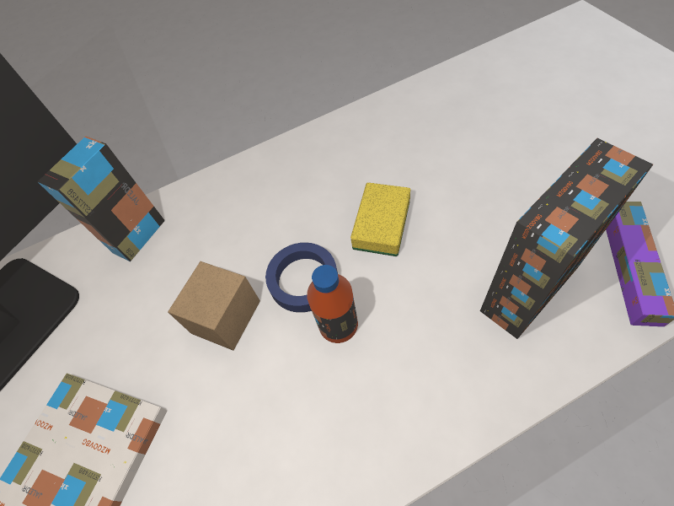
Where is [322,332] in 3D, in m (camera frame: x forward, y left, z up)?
(0.589, 0.020, -0.108)

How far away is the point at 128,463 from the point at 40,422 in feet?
0.470

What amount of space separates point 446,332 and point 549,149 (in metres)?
0.386

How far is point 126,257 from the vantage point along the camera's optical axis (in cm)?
70.4

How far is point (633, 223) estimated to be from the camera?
60.8cm

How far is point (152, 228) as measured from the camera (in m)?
0.731

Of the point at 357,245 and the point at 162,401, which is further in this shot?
the point at 357,245

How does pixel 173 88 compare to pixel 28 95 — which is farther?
pixel 173 88

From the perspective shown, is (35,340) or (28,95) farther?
(35,340)

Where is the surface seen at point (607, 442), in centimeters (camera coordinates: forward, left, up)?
(128.3, -80.3, -56.1)

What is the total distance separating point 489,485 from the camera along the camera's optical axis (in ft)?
4.132

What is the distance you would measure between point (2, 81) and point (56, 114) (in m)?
2.254

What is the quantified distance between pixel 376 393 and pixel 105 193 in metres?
0.473

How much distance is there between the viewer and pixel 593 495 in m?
1.219

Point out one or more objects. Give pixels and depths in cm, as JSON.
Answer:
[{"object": "box", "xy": [103, 197], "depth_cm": 62.4}, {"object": "sponge", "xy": [381, 219], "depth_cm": 66.2}]

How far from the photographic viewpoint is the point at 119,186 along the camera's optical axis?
64.2cm

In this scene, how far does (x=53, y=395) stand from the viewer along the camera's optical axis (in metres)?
0.586

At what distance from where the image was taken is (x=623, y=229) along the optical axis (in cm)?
60.5
